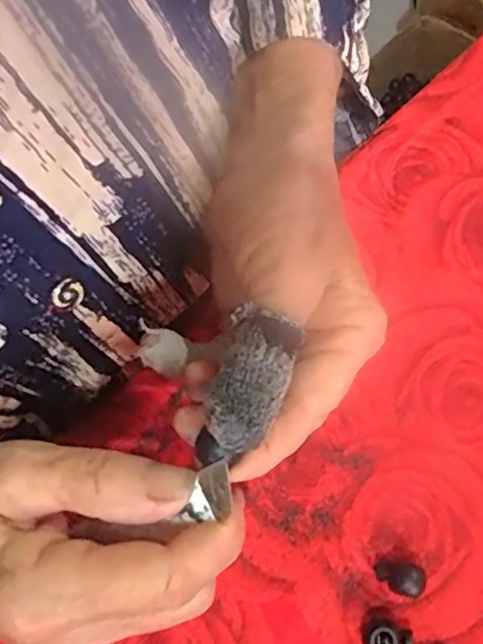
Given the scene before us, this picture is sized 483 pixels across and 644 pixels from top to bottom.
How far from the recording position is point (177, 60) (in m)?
0.22

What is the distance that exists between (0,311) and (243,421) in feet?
0.31

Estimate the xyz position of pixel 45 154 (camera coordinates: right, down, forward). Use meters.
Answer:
(-0.060, -0.052, 0.196)

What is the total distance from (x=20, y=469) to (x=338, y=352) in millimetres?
109

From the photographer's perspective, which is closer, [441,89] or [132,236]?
[132,236]

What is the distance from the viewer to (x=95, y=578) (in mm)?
177

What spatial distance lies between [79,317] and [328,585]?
0.15m

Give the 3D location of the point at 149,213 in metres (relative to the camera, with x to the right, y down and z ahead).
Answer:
(-0.034, -0.040, 0.232)

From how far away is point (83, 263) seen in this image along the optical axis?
227mm

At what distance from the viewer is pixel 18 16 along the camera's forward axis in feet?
0.56

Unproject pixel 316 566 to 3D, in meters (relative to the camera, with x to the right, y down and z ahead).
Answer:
(0.031, 0.102, 0.245)

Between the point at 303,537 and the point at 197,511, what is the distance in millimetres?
74

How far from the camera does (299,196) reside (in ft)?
0.69

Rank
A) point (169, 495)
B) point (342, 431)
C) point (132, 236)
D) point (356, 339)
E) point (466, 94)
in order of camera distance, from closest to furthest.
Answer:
point (169, 495) < point (356, 339) < point (132, 236) < point (342, 431) < point (466, 94)

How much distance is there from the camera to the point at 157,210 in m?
0.23

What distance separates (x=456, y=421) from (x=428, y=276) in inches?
2.71

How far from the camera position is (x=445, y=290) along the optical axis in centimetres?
27.4

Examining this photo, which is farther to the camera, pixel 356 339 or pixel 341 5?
pixel 341 5

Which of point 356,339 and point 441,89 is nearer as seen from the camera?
point 356,339

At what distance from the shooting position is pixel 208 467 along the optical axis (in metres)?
0.19

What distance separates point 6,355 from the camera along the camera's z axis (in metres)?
0.23

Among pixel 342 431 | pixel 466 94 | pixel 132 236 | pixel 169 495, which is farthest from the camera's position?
pixel 466 94
